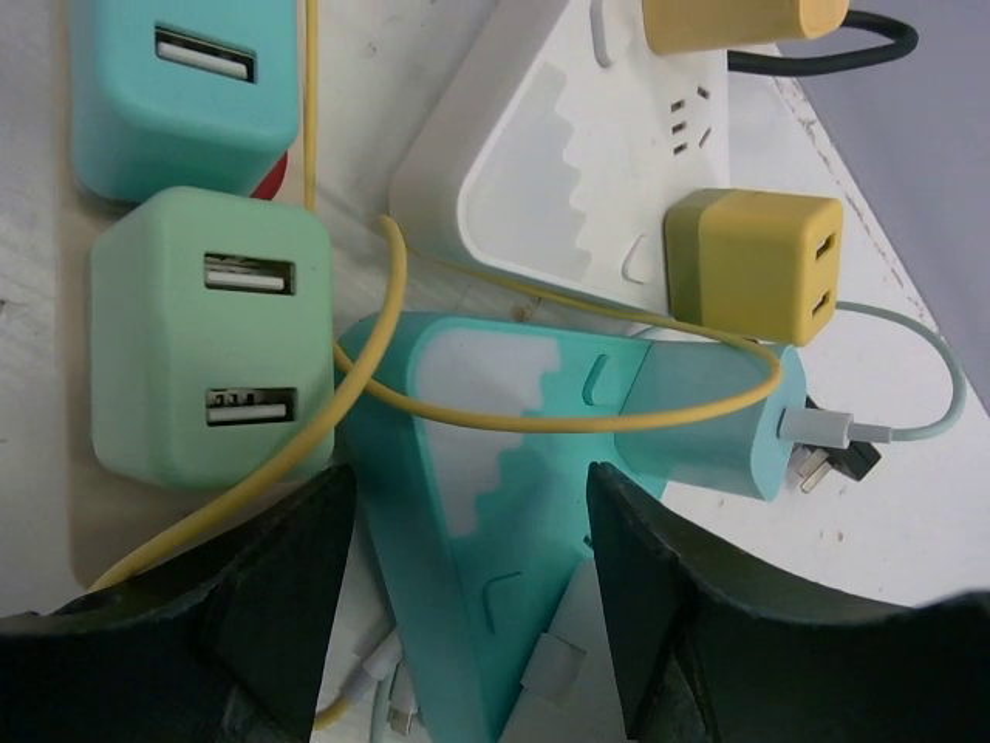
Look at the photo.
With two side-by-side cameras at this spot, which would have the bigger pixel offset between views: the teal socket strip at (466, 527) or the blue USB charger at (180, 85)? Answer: the blue USB charger
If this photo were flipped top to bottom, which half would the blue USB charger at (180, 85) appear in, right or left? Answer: left
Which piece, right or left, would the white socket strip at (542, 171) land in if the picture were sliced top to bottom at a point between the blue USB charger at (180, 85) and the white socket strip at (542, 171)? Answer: right
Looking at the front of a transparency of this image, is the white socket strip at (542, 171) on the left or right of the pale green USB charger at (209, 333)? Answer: right
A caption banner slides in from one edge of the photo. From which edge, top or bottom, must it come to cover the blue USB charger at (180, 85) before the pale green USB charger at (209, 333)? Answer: top
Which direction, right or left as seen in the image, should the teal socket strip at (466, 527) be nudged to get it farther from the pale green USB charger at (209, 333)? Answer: right
